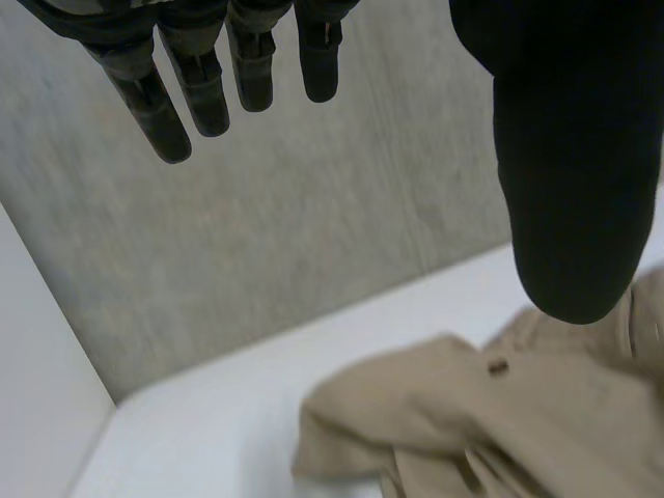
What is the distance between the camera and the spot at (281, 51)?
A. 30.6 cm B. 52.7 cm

B.

